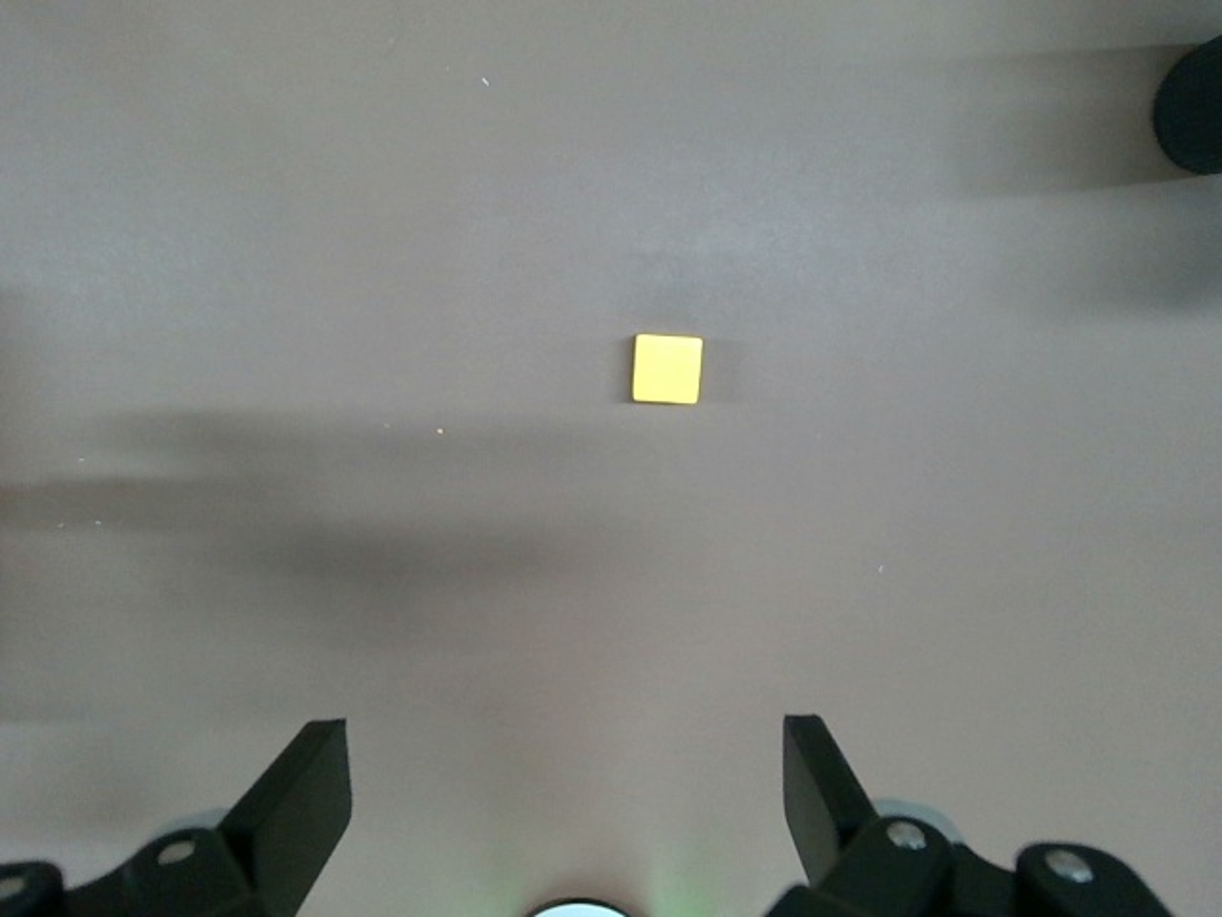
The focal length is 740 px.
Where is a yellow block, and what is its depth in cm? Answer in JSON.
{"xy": [669, 358], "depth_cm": 55.8}
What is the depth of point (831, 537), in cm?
62.5
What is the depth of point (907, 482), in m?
0.614
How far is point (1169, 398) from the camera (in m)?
0.594
